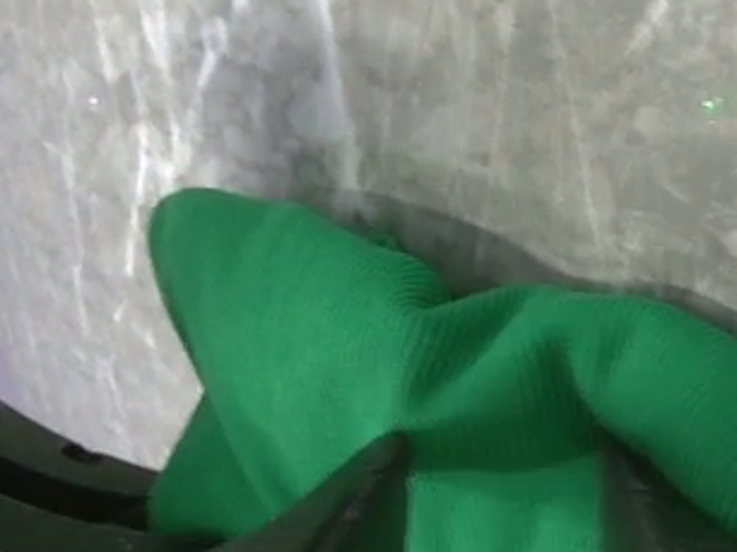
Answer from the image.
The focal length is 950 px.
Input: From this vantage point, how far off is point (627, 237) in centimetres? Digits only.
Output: 13.5
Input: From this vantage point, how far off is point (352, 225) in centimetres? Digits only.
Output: 20.3
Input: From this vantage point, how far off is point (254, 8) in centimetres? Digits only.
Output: 20.5
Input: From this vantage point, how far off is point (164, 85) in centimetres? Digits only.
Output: 26.1
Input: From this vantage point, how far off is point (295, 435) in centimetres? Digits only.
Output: 17.7
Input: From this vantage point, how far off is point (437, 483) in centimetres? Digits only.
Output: 16.7
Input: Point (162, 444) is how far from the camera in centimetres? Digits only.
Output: 41.0
